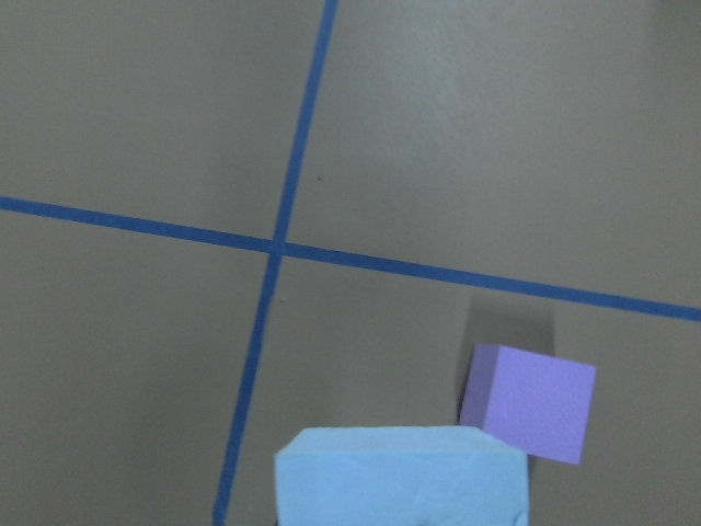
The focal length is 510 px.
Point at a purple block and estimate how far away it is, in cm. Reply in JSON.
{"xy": [529, 399], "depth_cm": 30.2}
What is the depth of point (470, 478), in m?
0.12
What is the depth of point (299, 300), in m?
0.37
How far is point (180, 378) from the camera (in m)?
0.36
